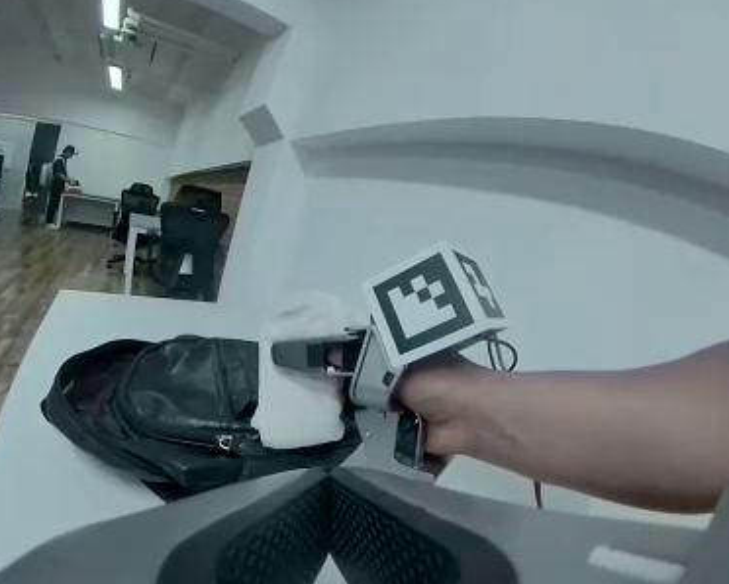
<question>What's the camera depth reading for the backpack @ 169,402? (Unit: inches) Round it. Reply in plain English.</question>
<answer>The camera is 10 inches from the backpack @ 169,402.</answer>
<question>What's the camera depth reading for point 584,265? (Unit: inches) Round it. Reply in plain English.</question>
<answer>The camera is 27 inches from point 584,265.</answer>
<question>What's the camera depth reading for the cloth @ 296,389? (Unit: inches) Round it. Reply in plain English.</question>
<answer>The camera is 10 inches from the cloth @ 296,389.</answer>
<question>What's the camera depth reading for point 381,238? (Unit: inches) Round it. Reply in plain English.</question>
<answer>The camera is 46 inches from point 381,238.</answer>
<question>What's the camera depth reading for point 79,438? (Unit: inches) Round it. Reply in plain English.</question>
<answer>The camera is 7 inches from point 79,438.</answer>
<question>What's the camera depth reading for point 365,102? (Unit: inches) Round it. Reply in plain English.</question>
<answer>The camera is 43 inches from point 365,102.</answer>
